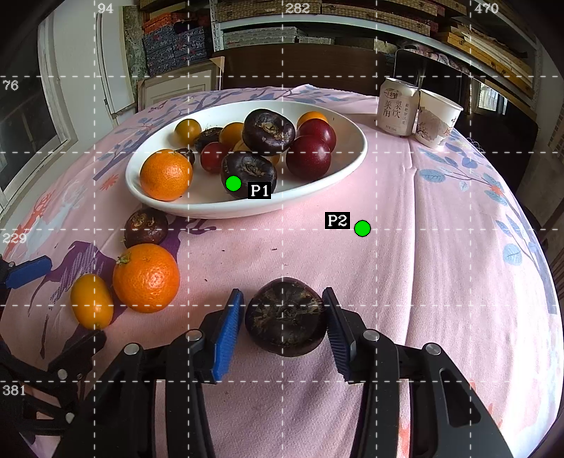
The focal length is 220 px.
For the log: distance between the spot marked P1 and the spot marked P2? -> The 3D distance between the spot marked P1 and the spot marked P2 comes to 10.2 cm.
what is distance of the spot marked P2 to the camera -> The spot marked P2 sits 16.0 cm from the camera.
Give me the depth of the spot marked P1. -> The spot marked P1 sits 14.6 cm from the camera.
